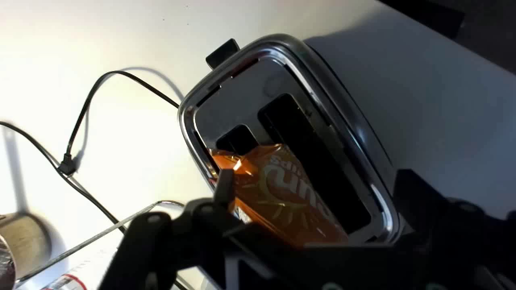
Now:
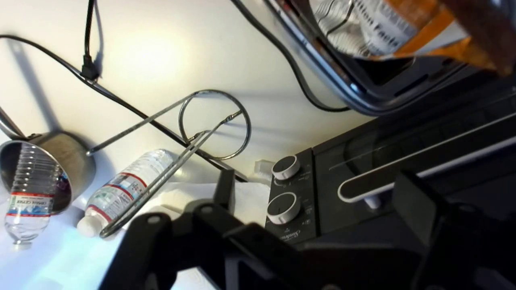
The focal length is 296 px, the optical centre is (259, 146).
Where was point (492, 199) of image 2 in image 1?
out of view
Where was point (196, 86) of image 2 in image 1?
[161, 197]
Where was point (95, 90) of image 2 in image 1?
[68, 183]
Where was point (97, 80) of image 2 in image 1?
[73, 175]
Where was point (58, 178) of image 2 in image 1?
[8, 262]
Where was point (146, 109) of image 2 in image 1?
[110, 208]
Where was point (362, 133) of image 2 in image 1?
hidden
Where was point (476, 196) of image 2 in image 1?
out of view
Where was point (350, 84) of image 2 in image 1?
hidden
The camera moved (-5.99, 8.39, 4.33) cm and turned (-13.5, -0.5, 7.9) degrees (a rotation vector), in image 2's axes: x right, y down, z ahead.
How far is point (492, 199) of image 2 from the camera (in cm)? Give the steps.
Same point in image 1: out of view, so can't triangulate
Estimated depth ≈ 23.5 cm
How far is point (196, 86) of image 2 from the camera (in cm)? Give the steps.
Same point in image 1: (161, 197)
Lens distortion: small
Corrected for the turn = (161, 197) rotated by (13.5, 0.5, -7.9) degrees = (169, 139)
Parallax in y = 139 - 86 = 53 px
Pixels from centre = 139 - 146 = -7 px
Depth = (focal length * move down - pixels from centre * move ahead) / parallax = (296 * 8.39 - (-7) * 4.33) / 53 = (2483.44 - (-30.31)) / 53 = 2513.75 / 53 = 47.4 cm
